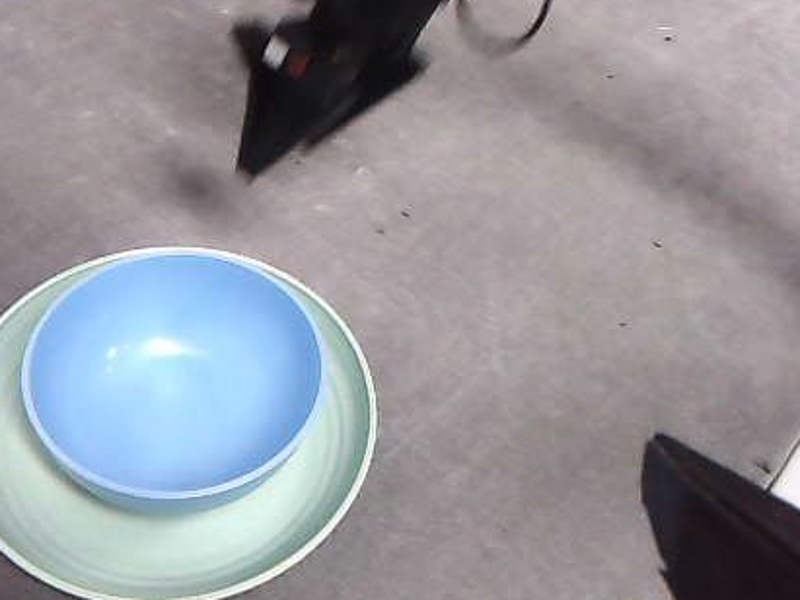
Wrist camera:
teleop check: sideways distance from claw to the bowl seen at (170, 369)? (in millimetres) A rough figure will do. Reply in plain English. The arm's lateral step to align the jaws with the bowl seen at (170, 369) is 79 millimetres to the left.
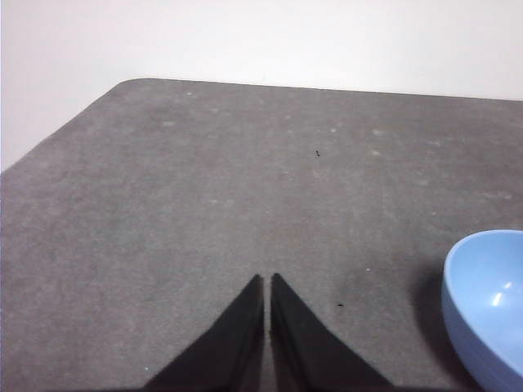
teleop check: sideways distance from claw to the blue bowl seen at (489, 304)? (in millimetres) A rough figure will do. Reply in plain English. The arm's lateral step to align the jaws with the blue bowl seen at (489, 304) is 157 millimetres to the right.
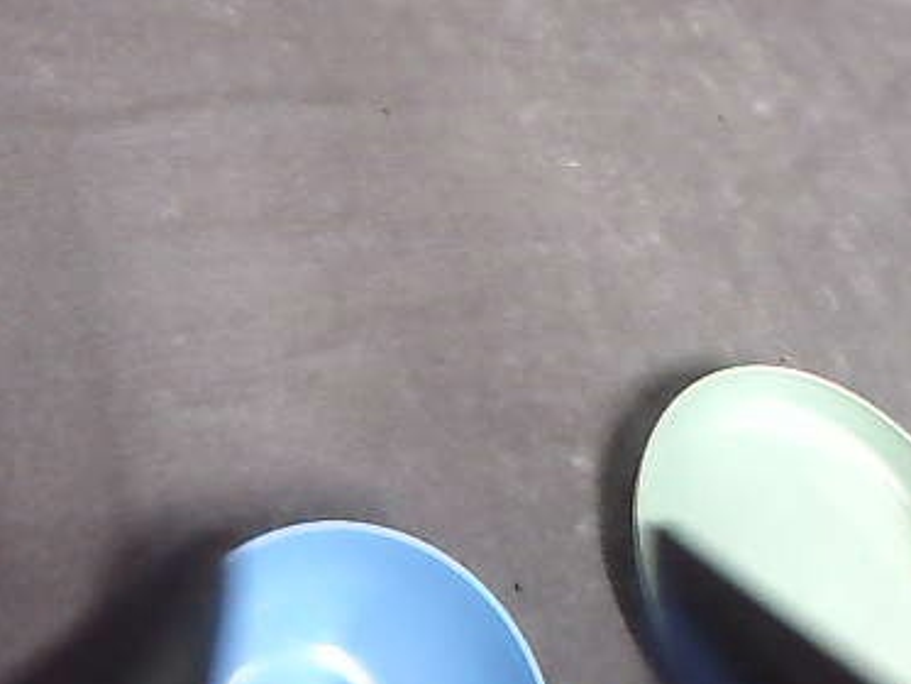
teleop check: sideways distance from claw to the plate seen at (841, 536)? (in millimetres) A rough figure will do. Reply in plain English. The arm's lateral step to align the jaws with the plate seen at (841, 536) is 183 millimetres to the right.
